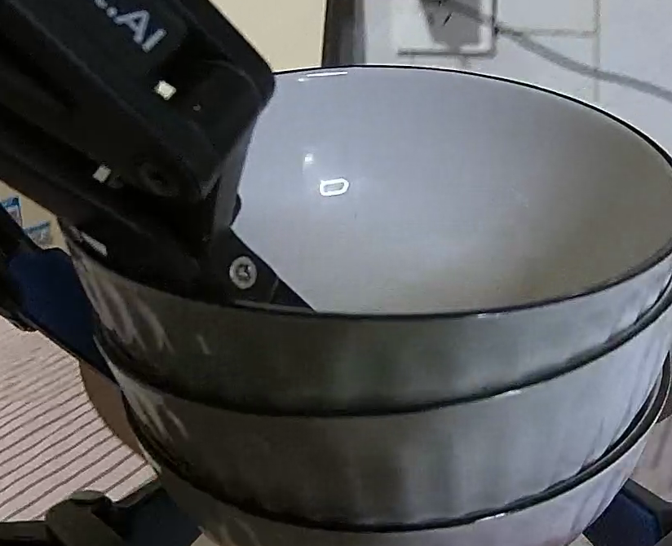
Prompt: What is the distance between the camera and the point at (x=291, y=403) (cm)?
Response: about 6.7 centimetres

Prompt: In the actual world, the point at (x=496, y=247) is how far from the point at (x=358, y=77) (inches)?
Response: about 2.1 inches

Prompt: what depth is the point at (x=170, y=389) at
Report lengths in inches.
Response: about 2.9 inches

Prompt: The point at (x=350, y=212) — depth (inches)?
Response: about 5.9 inches

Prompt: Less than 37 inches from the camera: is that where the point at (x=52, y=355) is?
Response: yep

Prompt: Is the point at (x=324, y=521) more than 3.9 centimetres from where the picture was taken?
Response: yep

